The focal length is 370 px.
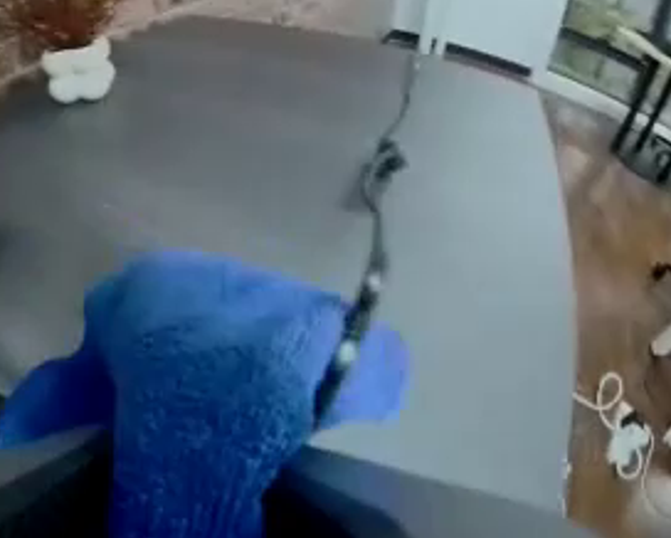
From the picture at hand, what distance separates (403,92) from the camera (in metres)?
0.566

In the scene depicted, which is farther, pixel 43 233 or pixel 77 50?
pixel 77 50

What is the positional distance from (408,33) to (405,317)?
3.687 meters

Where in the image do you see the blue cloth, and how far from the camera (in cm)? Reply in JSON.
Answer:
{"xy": [201, 413], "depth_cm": 7.9}

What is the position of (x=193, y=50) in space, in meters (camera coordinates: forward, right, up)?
(0.588, -0.230, 0.408)

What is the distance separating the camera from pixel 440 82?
2.039 feet

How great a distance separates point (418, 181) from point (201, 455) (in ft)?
1.243

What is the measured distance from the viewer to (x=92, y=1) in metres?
0.316

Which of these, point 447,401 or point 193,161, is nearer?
point 447,401

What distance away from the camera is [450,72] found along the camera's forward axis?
0.668 meters

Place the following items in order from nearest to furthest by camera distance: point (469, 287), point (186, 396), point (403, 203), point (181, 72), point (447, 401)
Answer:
point (186, 396) → point (447, 401) → point (469, 287) → point (403, 203) → point (181, 72)

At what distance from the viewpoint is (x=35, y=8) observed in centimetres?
28.6

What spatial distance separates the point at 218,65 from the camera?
548mm

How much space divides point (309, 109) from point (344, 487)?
47.6 centimetres

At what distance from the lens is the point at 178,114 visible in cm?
42.4

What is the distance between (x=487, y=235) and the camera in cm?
37.4

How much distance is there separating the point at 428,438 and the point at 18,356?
0.275 meters

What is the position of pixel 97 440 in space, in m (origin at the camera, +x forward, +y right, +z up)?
(0.075, -0.055, -0.045)
